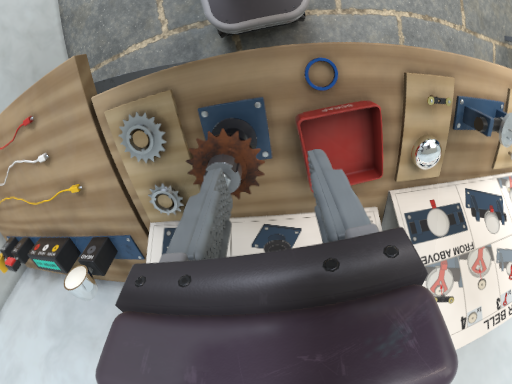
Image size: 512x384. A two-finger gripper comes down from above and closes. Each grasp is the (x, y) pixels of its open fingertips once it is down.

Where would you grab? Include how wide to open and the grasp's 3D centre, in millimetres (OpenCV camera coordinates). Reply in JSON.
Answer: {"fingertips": [[65, 180], [73, 196]], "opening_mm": 42, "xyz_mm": [-388, -7, 375]}

